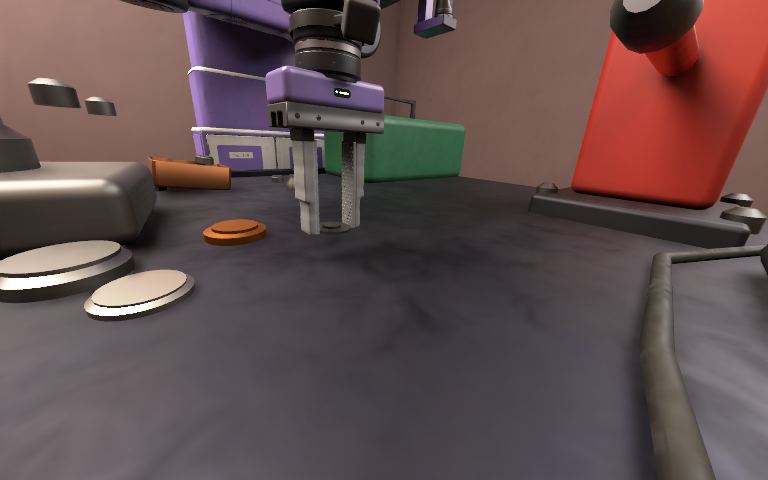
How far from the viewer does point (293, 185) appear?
0.72 metres

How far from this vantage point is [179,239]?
35.9cm

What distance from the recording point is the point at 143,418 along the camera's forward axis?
0.13 metres

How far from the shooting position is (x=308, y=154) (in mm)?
271

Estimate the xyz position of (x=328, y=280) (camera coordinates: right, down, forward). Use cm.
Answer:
(-5.4, 4.0, 27.3)

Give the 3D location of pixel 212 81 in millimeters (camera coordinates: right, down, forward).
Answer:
(-571, -527, 925)

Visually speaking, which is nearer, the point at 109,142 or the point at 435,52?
the point at 109,142

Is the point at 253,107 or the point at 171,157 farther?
the point at 171,157

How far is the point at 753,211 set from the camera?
40.9cm

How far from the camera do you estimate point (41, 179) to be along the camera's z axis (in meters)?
0.28

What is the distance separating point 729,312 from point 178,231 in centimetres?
61.6

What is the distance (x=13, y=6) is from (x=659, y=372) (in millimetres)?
2629

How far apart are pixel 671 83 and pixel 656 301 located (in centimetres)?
47.6

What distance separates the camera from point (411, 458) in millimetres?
122

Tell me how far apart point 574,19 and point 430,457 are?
2522 millimetres

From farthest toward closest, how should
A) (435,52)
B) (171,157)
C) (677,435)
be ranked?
(435,52), (171,157), (677,435)

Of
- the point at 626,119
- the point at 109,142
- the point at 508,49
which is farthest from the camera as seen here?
the point at 508,49

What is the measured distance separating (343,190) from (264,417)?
9.66 inches

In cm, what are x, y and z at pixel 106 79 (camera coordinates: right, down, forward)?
(-163.2, -94.4, 163.5)

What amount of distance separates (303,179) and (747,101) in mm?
662

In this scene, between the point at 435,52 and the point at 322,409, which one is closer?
the point at 322,409

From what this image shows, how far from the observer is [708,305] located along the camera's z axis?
25.9 cm

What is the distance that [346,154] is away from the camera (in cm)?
31.5
